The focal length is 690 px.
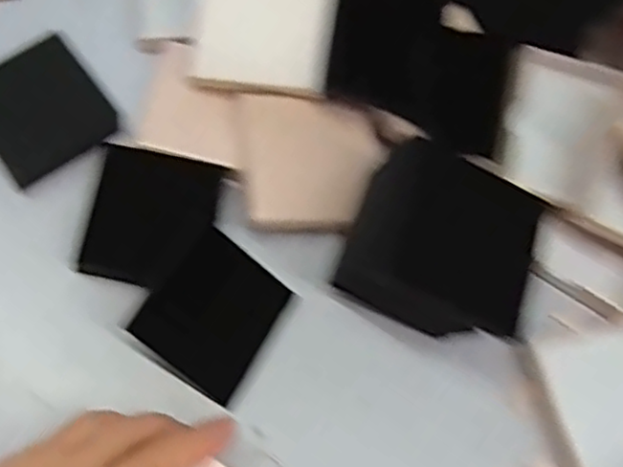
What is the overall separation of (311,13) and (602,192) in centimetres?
17.9

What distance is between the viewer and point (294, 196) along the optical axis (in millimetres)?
377

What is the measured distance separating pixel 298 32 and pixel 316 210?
0.320 feet

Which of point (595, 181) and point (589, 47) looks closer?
point (595, 181)

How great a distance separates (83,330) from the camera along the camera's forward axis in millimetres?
359

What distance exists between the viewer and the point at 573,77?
40.4 cm

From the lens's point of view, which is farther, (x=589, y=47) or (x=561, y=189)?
(x=589, y=47)

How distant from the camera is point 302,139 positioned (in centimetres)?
38.2

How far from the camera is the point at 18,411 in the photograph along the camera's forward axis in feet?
1.13

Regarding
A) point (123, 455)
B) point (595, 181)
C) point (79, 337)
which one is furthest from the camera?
point (595, 181)

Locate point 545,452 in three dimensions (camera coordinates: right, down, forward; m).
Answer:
(0.109, 0.107, 0.376)

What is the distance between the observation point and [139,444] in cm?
30.8

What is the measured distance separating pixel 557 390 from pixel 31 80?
33.3cm

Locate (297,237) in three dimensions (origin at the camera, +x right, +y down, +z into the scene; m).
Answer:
(-0.011, 0.002, 0.388)

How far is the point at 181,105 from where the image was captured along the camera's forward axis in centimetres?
38.9

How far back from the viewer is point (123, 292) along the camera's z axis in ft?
1.20

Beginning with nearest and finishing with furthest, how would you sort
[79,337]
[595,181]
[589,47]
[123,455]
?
[123,455], [79,337], [595,181], [589,47]

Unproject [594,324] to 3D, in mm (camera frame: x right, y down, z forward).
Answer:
(143, 48, 411)

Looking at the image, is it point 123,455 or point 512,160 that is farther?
point 512,160

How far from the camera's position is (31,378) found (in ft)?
1.14

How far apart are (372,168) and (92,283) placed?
0.539 ft

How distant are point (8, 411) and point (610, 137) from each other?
345 millimetres

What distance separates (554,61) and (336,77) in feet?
0.38
